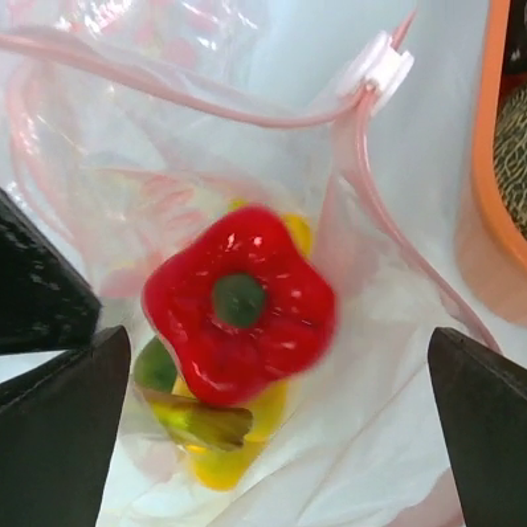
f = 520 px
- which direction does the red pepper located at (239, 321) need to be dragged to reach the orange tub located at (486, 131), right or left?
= right
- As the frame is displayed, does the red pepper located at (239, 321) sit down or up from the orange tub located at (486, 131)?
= down
